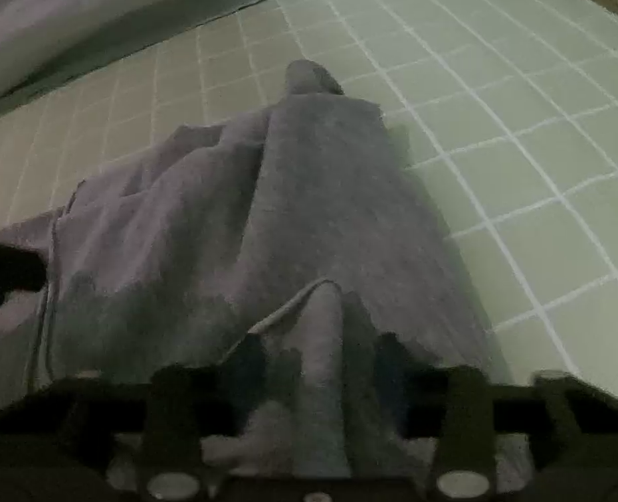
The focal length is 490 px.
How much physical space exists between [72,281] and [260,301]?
0.312 ft

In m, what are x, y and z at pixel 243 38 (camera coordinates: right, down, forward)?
(-0.052, -0.165, 0.360)

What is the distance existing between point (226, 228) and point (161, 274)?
0.108 feet

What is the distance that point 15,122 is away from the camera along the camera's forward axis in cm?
37.6

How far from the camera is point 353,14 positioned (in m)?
0.35

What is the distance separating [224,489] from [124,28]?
0.43 metres

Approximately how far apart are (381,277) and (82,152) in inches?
9.55

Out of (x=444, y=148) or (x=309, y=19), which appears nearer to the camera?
(x=444, y=148)

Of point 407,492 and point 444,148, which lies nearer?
point 407,492

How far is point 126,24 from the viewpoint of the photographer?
0.38m

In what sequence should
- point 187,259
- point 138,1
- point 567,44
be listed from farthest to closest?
point 138,1 → point 567,44 → point 187,259

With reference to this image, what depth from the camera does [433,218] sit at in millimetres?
191

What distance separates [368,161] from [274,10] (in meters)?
0.25

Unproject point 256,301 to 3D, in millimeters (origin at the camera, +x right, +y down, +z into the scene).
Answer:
(-18, 18, 172)

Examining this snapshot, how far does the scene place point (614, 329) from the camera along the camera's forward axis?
0.16m

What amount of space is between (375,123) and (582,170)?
102 mm

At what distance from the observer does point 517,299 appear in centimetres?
17.4

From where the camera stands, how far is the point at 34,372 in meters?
0.18

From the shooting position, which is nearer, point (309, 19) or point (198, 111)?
point (198, 111)

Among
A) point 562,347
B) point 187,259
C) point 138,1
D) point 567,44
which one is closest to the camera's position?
point 562,347

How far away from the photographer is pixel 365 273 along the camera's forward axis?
0.17m

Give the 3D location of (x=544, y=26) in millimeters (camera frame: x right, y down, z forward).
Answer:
(162, -153, 289)

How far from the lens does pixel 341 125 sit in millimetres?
217
